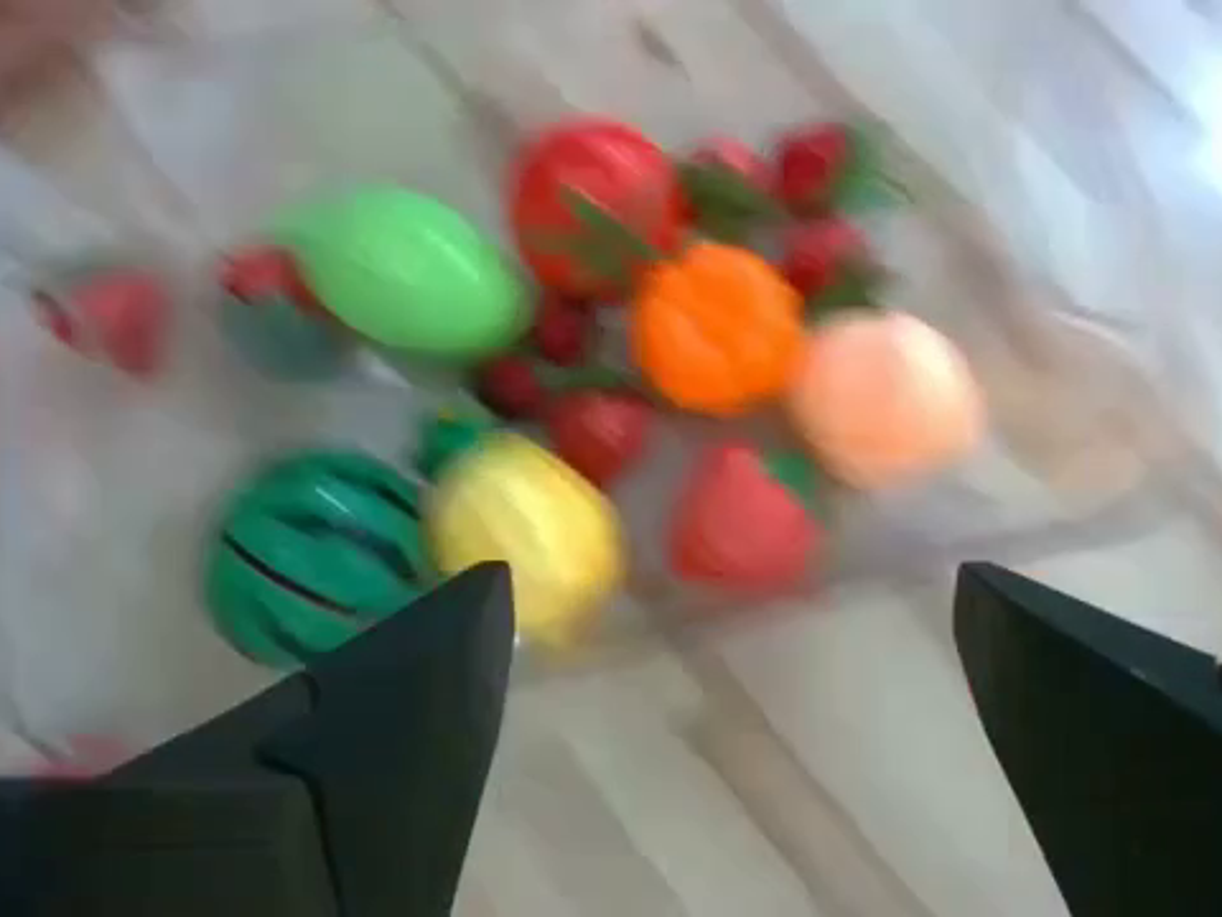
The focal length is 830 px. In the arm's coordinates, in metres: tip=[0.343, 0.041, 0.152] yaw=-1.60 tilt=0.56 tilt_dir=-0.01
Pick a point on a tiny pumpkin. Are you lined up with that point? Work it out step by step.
Tiny pumpkin: pixel (719, 340)
Spot straight below the gripper: (718, 618)
Gap right in the picture: about -0.001 m
Gap up in the picture: about 0.080 m
Picture right, in the arm's axes = (cos(yaw), sin(yaw)) = (cos(-1.60), sin(-1.60)) = (-0.029, -1.000)
Picture up, in the arm's axes = (-sin(yaw), cos(yaw)) = (1.000, -0.029)
Move = gap right * picture right + gap up * picture up = -0.001 * (-0.029, -1.000) + 0.080 * (1.000, -0.029) = (0.080, -0.001) m
New position = tip + move = (0.343, 0.041) + (0.080, -0.001) = (0.423, 0.040) m
Length of the move = sqrt(0.080^2 + (-0.001)^2) = 0.080 m
Lined up (within 0.02 m)? 0.080 >= 0.02, so no
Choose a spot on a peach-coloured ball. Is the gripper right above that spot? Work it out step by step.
Peach-coloured ball: pixel (889, 411)
Spot straight below the gripper: (718, 618)
Gap right in the picture: about 0.047 m
Gap up in the picture: about 0.057 m
Picture right, in the arm's axes = (cos(yaw), sin(yaw)) = (cos(-1.60), sin(-1.60)) = (-0.029, -1.000)
Picture up, in the arm's axes = (-sin(yaw), cos(yaw)) = (1.000, -0.029)
Move = gap right * picture right + gap up * picture up = 0.047 * (-0.029, -1.000) + 0.057 * (1.000, -0.029) = (0.056, -0.049) m
New position = tip + move = (0.343, 0.041) + (0.056, -0.049) = (0.399, -0.008) m
Length of the move = sqrt(0.056^2 + (-0.049)^2) = 0.074 m
Lined up (within 0.02 m)? 0.074 >= 0.02, so no
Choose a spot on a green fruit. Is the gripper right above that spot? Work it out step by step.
Green fruit: pixel (408, 271)
Spot straight below the gripper: (718, 618)
Gap right in the picture: about -0.093 m
Gap up in the picture: about 0.099 m
Picture right, in the arm's axes = (cos(yaw), sin(yaw)) = (cos(-1.60), sin(-1.60)) = (-0.029, -1.000)
Picture up, in the arm's axes = (-sin(yaw), cos(yaw)) = (1.000, -0.029)
Move = gap right * picture right + gap up * picture up = -0.093 * (-0.029, -1.000) + 0.099 * (1.000, -0.029) = (0.102, 0.090) m
New position = tip + move = (0.343, 0.041) + (0.102, 0.090) = (0.445, 0.131) m
Length of the move = sqrt(0.102^2 + 0.090^2) = 0.136 m
Lined up (within 0.02 m)? 0.136 >= 0.02, so no
